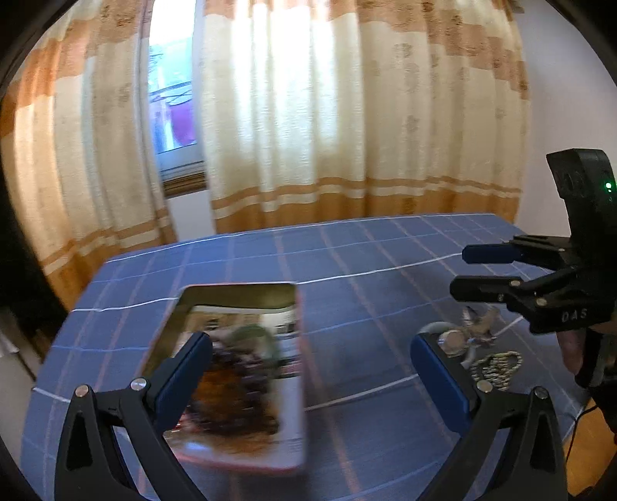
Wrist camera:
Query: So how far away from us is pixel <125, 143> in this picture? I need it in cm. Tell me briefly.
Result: 47.9 cm, roughly.
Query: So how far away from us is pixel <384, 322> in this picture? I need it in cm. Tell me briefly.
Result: 27.3 cm, roughly.
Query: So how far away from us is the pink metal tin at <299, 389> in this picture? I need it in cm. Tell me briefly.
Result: 20.1 cm, roughly.
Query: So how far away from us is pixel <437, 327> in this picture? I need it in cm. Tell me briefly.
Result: 24.7 cm, roughly.
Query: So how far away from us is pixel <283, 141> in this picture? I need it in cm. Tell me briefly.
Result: 68.4 cm, roughly.
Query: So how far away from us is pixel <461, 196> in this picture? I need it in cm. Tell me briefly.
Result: 102.5 cm, roughly.
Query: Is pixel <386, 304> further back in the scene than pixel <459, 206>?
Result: No.
